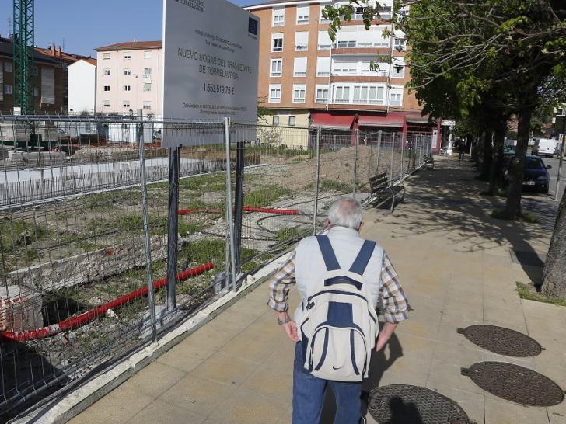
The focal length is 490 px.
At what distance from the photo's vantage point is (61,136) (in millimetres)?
3863

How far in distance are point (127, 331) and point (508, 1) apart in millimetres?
6314

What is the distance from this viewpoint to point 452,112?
60.1 feet

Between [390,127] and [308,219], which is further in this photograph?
[390,127]

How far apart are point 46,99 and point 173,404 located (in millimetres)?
65799

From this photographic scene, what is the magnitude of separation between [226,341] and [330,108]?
142ft

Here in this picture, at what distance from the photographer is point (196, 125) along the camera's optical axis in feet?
16.3

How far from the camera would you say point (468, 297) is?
21.5 ft

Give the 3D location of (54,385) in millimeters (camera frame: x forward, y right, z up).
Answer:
(3912, -1821, -1378)

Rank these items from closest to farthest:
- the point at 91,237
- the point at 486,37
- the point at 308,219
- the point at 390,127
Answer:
the point at 91,237 → the point at 486,37 → the point at 308,219 → the point at 390,127

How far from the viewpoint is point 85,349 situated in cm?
465

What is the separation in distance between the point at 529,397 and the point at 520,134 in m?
9.97

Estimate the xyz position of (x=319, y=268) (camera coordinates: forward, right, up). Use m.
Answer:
(2.61, 0.19, -0.29)

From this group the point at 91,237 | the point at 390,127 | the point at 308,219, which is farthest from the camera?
the point at 390,127

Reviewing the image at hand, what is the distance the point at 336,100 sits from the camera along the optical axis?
152ft

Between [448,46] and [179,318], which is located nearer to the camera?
[179,318]

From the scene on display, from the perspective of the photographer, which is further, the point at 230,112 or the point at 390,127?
the point at 390,127

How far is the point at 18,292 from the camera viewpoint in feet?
16.1

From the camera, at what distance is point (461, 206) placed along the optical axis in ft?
47.6

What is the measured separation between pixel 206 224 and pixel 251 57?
466 cm

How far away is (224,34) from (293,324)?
3.76 metres

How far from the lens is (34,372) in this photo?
438 centimetres

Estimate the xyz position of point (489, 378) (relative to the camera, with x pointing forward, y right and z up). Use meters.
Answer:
(4.46, 1.77, -1.43)
